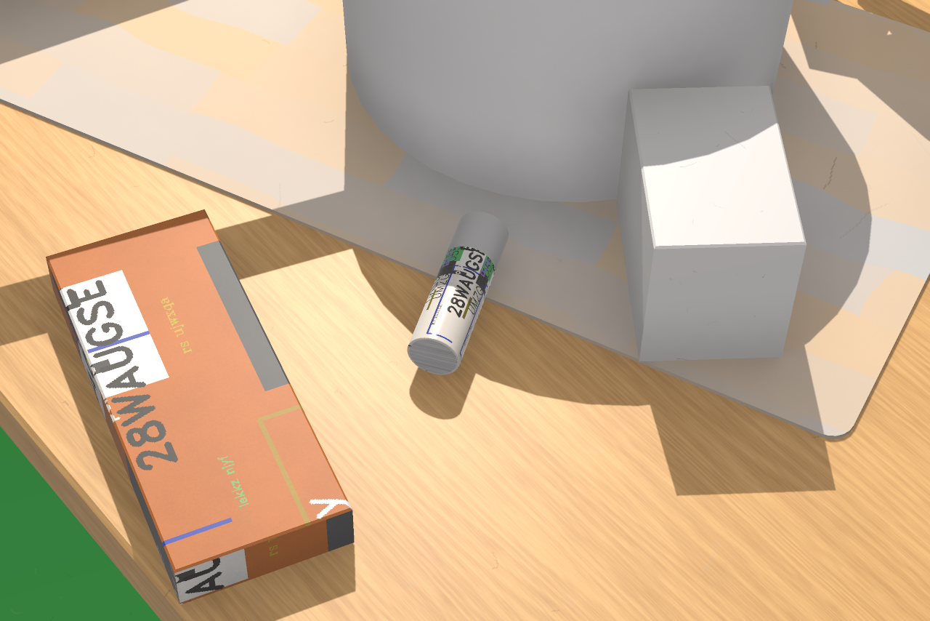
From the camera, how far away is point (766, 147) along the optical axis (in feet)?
2.354

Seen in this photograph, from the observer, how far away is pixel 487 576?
0.670 metres

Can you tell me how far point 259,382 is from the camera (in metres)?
0.698

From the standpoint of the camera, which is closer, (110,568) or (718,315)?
(718,315)

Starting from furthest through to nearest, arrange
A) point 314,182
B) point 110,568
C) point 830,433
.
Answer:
point 110,568 → point 314,182 → point 830,433

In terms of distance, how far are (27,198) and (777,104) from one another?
1.072 ft

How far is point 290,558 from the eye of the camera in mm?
667

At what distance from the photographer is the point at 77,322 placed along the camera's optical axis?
71.6 cm

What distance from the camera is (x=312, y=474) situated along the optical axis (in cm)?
67.1

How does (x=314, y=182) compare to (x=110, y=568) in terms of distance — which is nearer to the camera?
(x=314, y=182)

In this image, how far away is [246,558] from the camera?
65.6cm

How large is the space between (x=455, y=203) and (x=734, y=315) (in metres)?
0.138

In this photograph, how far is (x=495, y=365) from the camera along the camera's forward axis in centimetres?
73.3

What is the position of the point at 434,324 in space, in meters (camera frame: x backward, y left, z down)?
(-0.716, 0.011, 0.005)

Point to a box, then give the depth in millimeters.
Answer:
(708, 223), 691 millimeters

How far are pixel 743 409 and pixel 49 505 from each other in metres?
1.032

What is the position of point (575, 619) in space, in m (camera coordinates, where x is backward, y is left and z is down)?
(-0.659, -0.039, 0.108)

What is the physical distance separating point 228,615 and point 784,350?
24.0cm
